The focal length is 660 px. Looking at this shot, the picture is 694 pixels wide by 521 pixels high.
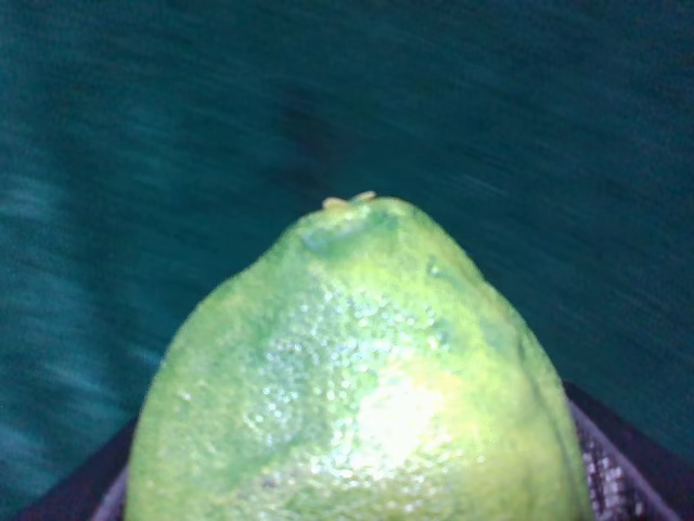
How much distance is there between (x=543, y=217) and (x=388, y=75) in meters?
0.070

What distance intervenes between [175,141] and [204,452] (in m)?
0.161

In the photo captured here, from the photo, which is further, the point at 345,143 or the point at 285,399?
the point at 345,143

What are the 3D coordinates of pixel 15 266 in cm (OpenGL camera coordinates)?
(-10.7, -0.2, -21.4)

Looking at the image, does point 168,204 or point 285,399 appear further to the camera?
point 168,204

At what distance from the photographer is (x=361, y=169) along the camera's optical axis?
0.220m

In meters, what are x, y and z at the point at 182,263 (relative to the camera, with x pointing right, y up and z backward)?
(-0.055, -0.001, -0.218)

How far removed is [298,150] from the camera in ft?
0.720

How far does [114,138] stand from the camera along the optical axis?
21.6cm

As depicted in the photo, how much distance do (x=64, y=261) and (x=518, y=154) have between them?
0.153 meters

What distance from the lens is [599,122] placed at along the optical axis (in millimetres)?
223

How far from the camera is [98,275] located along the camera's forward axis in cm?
21.6

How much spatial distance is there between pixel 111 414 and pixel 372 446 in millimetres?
168

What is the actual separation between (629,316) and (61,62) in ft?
0.673

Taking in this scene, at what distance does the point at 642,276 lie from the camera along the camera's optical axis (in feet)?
0.733

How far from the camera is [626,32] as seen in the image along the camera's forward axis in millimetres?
224

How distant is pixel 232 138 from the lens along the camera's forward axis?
219 millimetres

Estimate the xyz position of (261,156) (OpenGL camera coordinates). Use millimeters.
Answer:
(-29, 35, -219)

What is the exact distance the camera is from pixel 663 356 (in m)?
0.223

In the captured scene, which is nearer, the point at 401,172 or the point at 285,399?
the point at 285,399

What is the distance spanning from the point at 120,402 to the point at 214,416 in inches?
6.10
